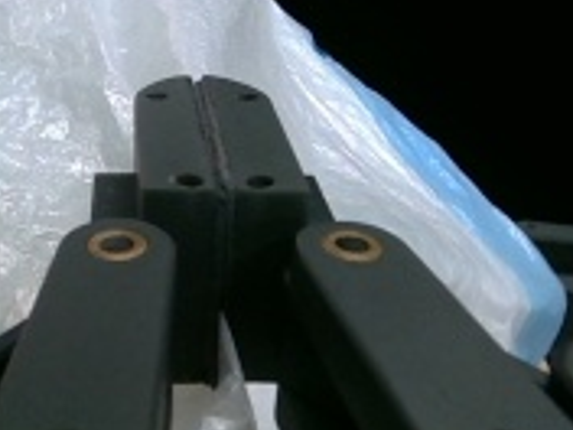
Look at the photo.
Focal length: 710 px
Input: Using depth, how far is the spot at (421,324) from the spot at (441,428)? (Unit: cm)
Output: 1.2
Input: Which is the more faraway one, the spot at (571,281) or the spot at (216,148)?
Output: spot at (571,281)
Input: In this image, is the spot at (441,428) over 3 cm away from the camera?
Output: yep
